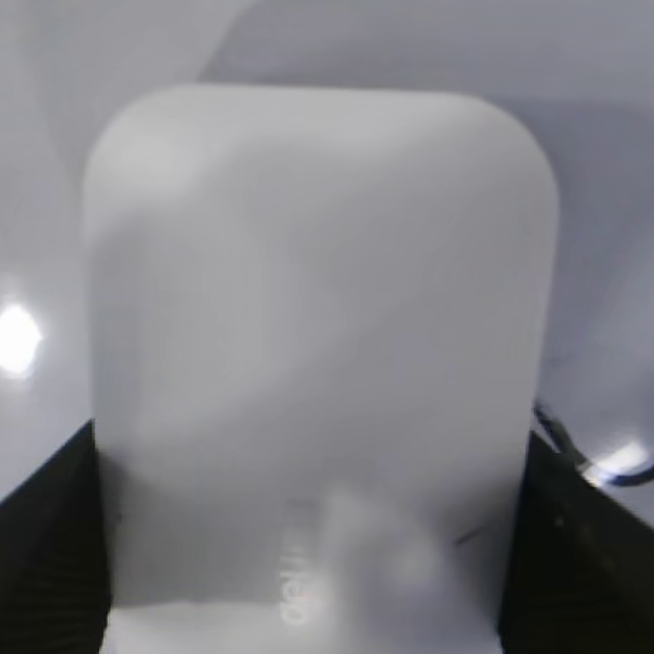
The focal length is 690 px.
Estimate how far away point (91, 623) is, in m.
0.096
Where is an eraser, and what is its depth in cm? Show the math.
Pixel: (317, 312)
Edge pixels: (94, 382), (535, 382)
Span in pixels = 535 − 94 = 441 px
Physical span ≈ 6.0 cm
Distance from the camera = focal length × physical span ÷ span in pixels = 690 × 6.0 ÷ 441 = 9.4 cm
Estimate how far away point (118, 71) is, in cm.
11.4
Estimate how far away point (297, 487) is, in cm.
9.7
